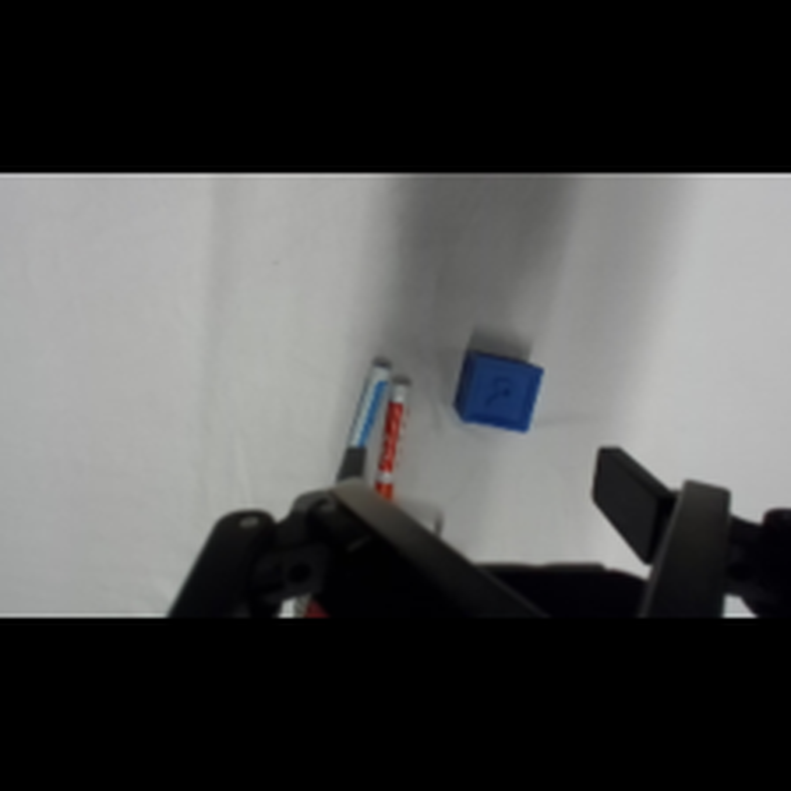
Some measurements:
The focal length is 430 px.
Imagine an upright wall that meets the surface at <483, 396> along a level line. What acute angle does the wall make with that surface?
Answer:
87 deg.
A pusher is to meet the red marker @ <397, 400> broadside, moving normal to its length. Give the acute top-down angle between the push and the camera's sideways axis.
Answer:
6 deg.
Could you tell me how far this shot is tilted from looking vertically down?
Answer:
10 deg.
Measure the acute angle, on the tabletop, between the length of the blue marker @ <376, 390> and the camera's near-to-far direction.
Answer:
20 deg.
